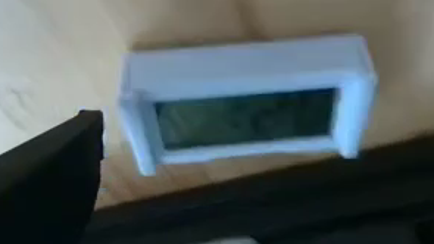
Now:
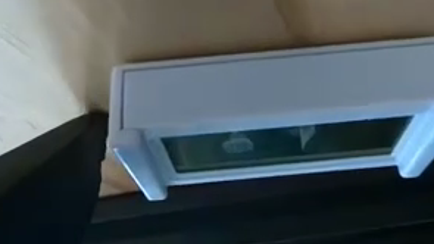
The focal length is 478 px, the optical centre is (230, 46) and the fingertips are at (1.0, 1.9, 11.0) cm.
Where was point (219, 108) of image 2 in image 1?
[197, 76]
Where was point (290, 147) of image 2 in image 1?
[253, 127]
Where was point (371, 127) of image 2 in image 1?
[313, 106]
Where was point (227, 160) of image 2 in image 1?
[205, 137]
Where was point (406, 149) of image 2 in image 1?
[339, 123]
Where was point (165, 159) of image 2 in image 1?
[156, 130]
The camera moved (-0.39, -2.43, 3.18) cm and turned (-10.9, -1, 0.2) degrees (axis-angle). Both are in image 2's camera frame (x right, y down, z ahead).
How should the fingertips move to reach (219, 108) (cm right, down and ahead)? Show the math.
Match in image 1: (197, 76)
Lens distortion: small
Corrected for the turn = (197, 76) rotated by (10.9, 1, -0.2) degrees = (205, -15)
Parallax in y = -15 - 108 = -123 px
Pixels from centre = -15 - 46 = -61 px
Depth = (focal length * move down - pixels from centre * move ahead) / parallax = (478 * (-2.43) - (-61) * 3.18) / (-123) = (-1161.54 - (-193.98)) / (-123) = -967.56 / (-123) = 7.9 cm
Right of the camera = (x - centre x) * depth / focal length = (219 - 230) * 7.9 / 478 = -0.2 cm
Down from the camera = (y - centre y) * depth / focal length = (108 - 46) * 7.9 / 478 = 1.0 cm
From the fingertips = (right, down, depth) - fingertips = (-0.2, 1.0, 7.9) - (1.0, 1.9, 11.0) = (-1.2, -0.9, -3.1) cm
Is that point where the fingertips would close? no
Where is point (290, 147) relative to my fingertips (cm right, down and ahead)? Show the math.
Match in image 1: (253, 127)
Lens distortion: small
Corrected for the turn = (253, 127) rotated by (10.9, 1, -0.2) degrees = (261, 35)
Parallax in y = 35 - 147 = -112 px
Pixels from centre = 35 - 46 = -11 px
Depth = (focal length * move down - pixels from centre * move ahead) / parallax = (478 * (-2.43) - (-11) * 3.18) / (-112) = (-1161.54 - (-34.98)) / (-112) = -1126.56 / (-112) = 10.1 cm
Right of the camera = (x - centre x) * depth / focal length = (290 - 230) * 10.1 / 478 = 1.3 cm
Down from the camera = (y - centre y) * depth / focal length = (147 - 46) * 10.1 / 478 = 2.1 cm
From the fingertips = (right, down, depth) - fingertips = (1.3, 2.1, 10.1) - (1.0, 1.9, 11.0) = (0.3, 0.2, -0.9) cm
Is that point where the fingertips would close? yes
